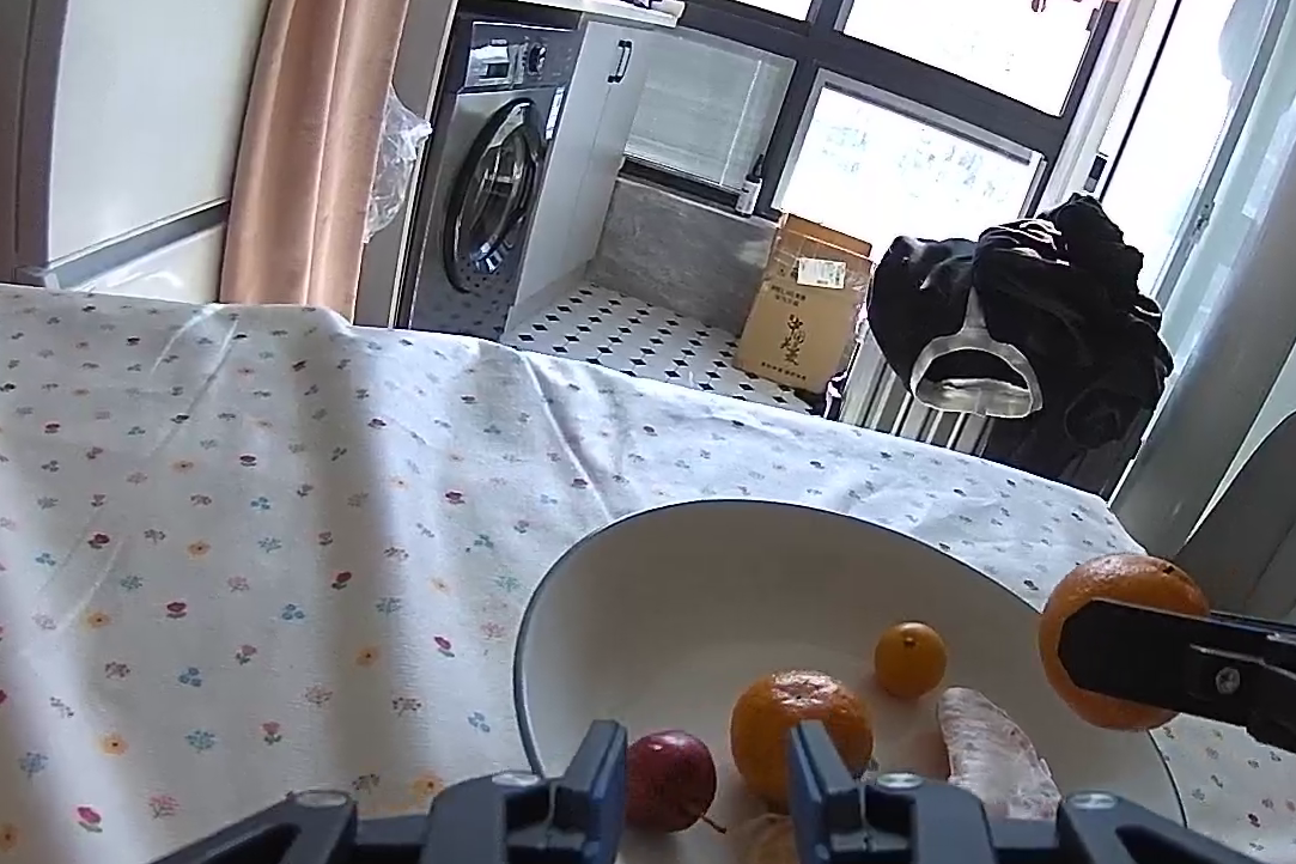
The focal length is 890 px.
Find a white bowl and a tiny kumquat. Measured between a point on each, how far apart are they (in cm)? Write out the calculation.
White bowl: at (604, 571), depth ≈ 26.2 cm
Tiny kumquat: at (912, 657), depth ≈ 29.1 cm
Difference across the image ≈ 10.3 cm
Depth difference = 29.1 - 26.2 = 2.9 cm
Straight-line distance = √(difference across the image² + depth difference²) = √(10.3² + 2.9²) = 10.7 cm
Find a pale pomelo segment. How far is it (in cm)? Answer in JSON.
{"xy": [999, 768], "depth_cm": 25.2}
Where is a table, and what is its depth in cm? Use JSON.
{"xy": [126, 511], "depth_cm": 25.7}
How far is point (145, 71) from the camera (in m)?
0.701
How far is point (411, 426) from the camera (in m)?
0.348
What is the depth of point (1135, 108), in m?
1.805
